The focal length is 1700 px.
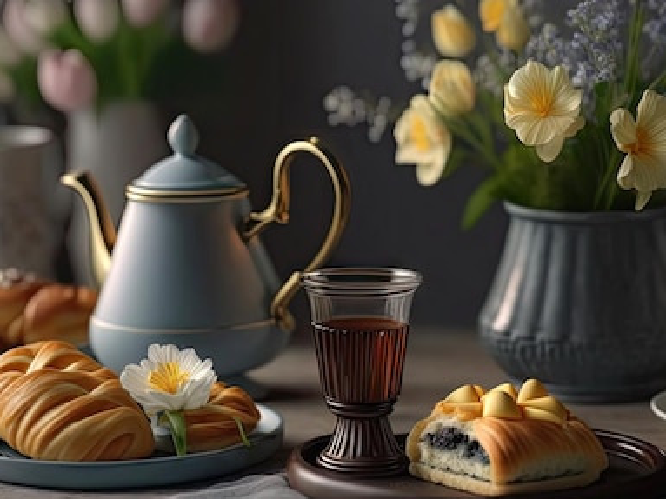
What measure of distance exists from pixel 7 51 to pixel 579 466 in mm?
1196

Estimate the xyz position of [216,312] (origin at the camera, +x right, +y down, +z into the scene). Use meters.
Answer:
(-0.11, 0.06, 1.60)

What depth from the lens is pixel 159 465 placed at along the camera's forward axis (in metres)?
1.34

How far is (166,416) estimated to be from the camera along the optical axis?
1.39 m

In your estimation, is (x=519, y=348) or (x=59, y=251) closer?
(x=519, y=348)

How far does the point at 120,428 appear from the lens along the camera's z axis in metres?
1.34

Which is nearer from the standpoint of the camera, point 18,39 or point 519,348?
point 519,348

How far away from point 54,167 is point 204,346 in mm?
634

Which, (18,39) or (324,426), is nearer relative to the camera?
(324,426)

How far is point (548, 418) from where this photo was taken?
4.09 ft

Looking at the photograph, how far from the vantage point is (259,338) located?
1629 millimetres

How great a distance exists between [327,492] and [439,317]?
0.90 m

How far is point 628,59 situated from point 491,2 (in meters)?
0.21

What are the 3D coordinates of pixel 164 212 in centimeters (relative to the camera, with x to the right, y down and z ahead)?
(-16, -3, 160)

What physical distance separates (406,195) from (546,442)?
93 centimetres

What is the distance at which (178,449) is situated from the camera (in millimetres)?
1360

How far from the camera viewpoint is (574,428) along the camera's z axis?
1.25m

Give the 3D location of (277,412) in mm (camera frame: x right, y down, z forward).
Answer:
(-51, 151, 1570)

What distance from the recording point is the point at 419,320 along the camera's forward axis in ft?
7.06

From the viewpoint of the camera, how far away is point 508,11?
1.68 meters

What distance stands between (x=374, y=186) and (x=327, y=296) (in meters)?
0.84

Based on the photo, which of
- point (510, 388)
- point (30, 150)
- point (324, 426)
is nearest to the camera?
point (510, 388)

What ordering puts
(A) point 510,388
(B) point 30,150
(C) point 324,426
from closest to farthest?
1. (A) point 510,388
2. (C) point 324,426
3. (B) point 30,150
